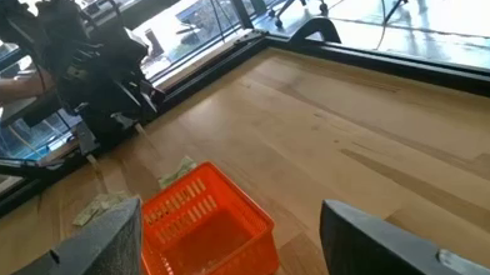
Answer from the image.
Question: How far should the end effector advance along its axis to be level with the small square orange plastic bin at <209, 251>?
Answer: 25.9 cm forward.

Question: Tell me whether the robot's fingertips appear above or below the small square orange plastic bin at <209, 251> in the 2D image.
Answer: Above.

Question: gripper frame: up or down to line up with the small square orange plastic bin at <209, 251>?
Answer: Down.

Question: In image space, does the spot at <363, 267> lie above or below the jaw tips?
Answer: Below.

